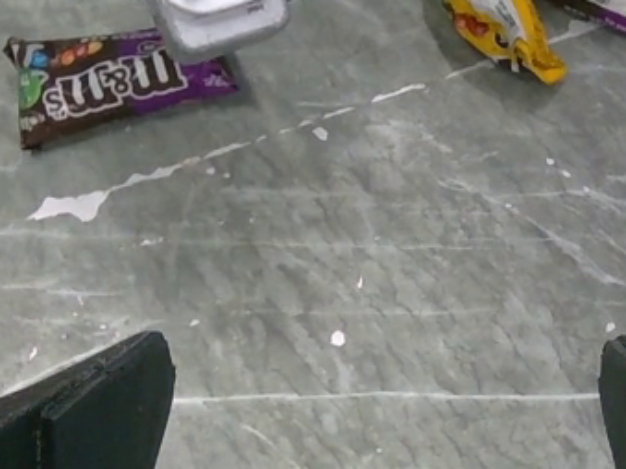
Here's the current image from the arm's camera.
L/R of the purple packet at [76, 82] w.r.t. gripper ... left
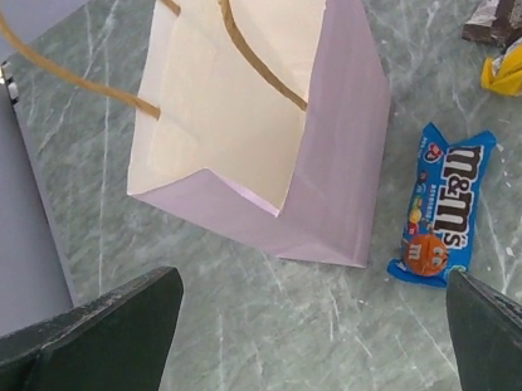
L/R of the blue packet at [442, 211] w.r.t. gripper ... right
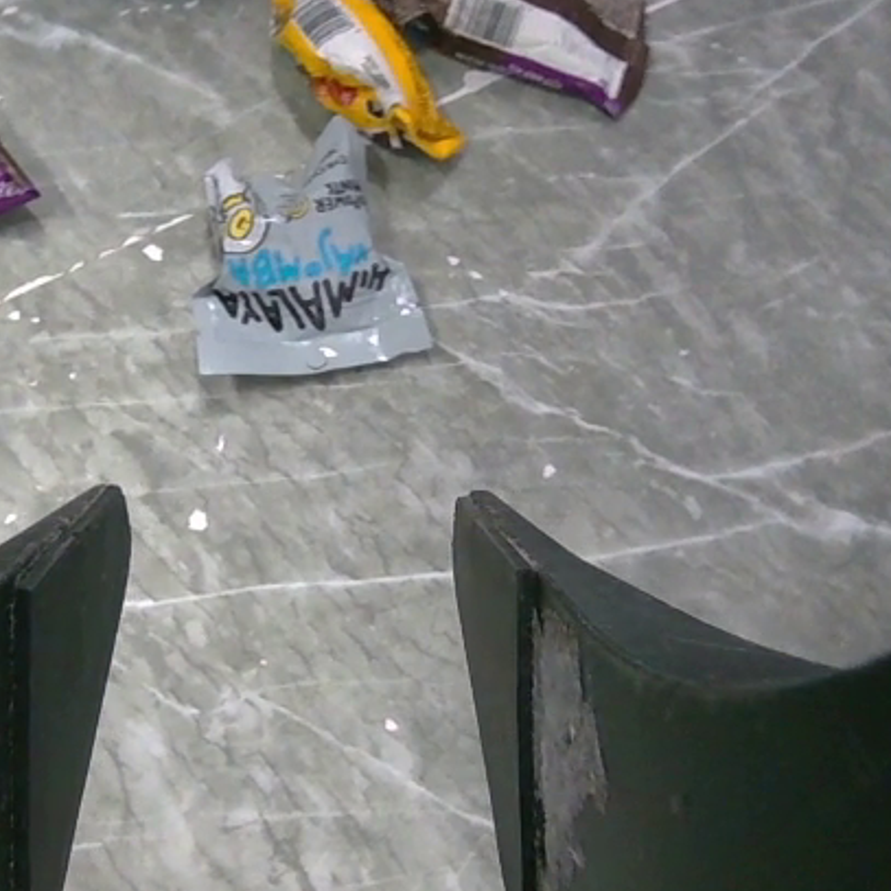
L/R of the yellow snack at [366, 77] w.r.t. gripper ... right
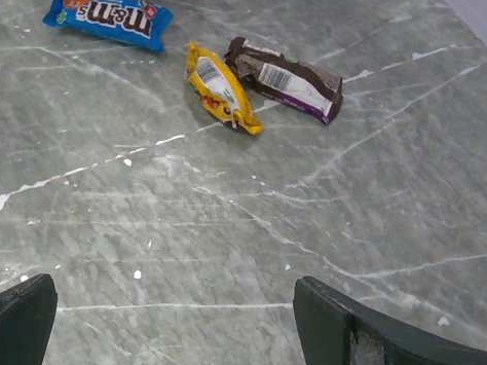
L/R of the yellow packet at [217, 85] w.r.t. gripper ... right
